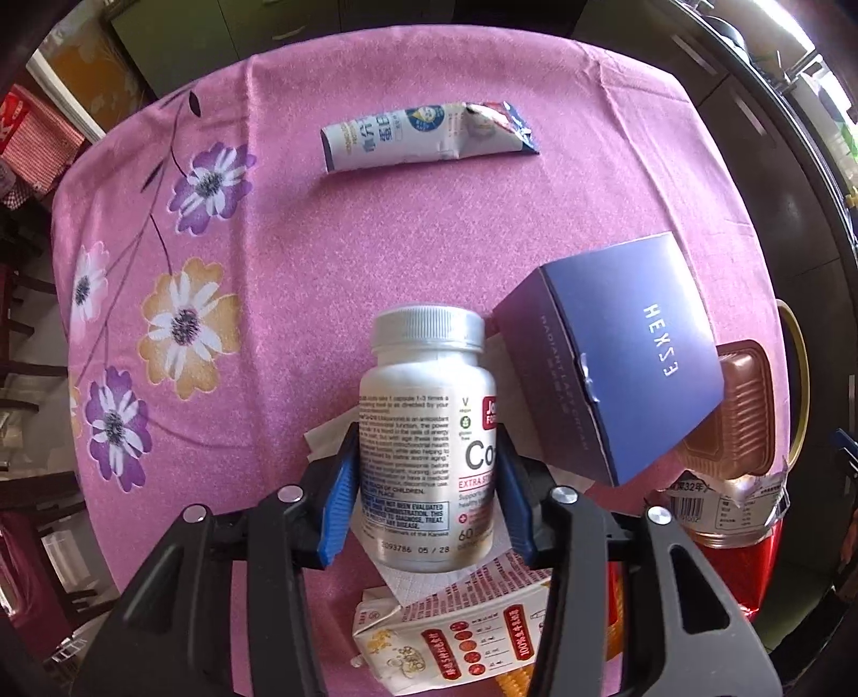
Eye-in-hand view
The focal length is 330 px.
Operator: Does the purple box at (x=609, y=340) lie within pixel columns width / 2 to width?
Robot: yes
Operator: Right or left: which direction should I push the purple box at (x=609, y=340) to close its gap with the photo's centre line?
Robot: left
